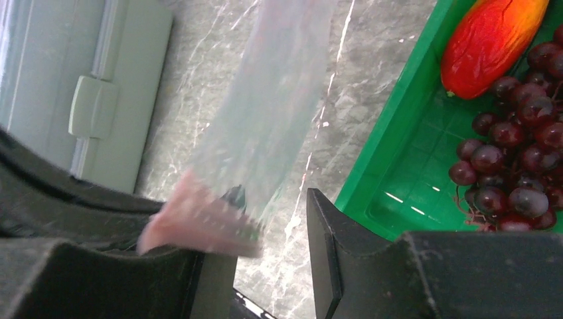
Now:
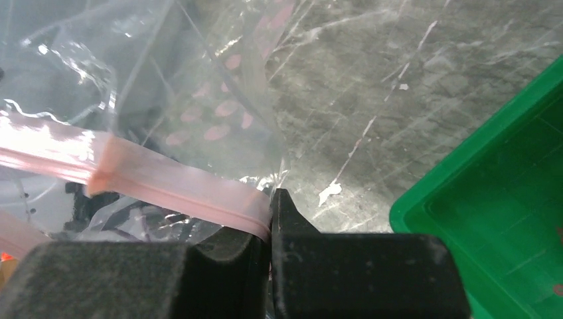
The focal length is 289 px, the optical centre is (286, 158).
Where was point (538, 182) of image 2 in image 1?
[437, 168]
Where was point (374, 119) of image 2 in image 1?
[311, 154]
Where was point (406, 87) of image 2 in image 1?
[327, 124]
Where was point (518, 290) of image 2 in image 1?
hidden
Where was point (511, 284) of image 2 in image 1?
hidden
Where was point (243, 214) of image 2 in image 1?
moved
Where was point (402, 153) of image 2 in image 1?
[338, 175]
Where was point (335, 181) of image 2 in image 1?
[294, 214]
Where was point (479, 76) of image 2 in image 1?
[374, 103]
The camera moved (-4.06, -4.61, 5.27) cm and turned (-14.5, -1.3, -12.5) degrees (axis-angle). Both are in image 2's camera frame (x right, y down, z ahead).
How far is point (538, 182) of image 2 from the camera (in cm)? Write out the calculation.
Same point in image 1: (437, 168)
Lens distortion: small
Corrected for the turn = (437, 168) rotated by (14.5, 1.3, 12.5) degrees = (449, 129)
Shift in x = 449 - 538 = -89 px
Pixels from centre = 449 - 286 = 163 px
Depth = (focal length * move right - pixels from centre * move ahead) / shift = (289 * (-4.06) - 163 * 5.27) / (-89) = (-1173.34 - 859.01) / (-89) = -2032.35 / (-89) = 22.8 cm
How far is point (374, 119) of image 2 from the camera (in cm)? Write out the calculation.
Same point in image 1: (311, 154)
Lens distortion: small
Corrected for the turn = (311, 154) rotated by (14.5, 1.3, 12.5) degrees = (327, 86)
Shift in x = 327 - 374 = -47 px
Pixels from centre = 327 - 286 = 41 px
Depth = (focal length * move right - pixels from centre * move ahead) / shift = (289 * (-4.06) - 41 * 5.27) / (-47) = (-1173.34 - 216.07) / (-47) = -1389.41 / (-47) = 29.6 cm
